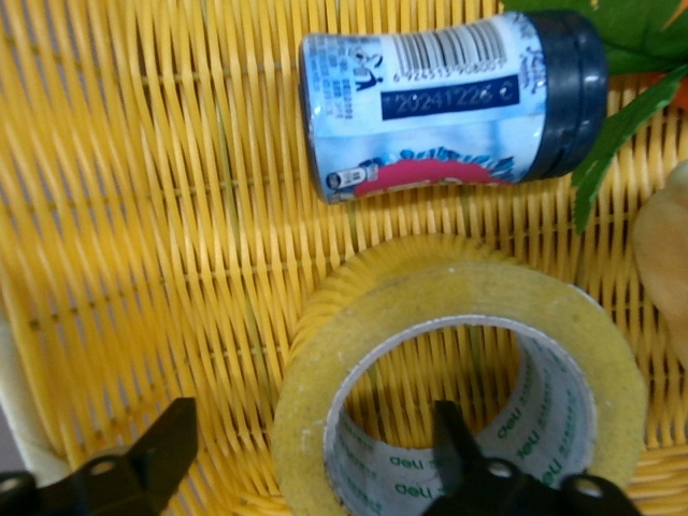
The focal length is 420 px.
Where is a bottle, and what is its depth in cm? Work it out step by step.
Pixel: (452, 101)
Edge pixels: (304, 121), (606, 87)
Apparent size = √((606 - 304)² + (121 - 87)²) = 304 px
True size ≈ 7.6 cm
Depth = focal length · true size / apparent size = 420 · 7.6 / 304 = 10.5 cm
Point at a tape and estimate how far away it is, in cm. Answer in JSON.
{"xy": [457, 355], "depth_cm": 17.3}
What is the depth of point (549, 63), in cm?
10.2
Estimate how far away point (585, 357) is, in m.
0.11
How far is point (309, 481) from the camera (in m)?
0.13
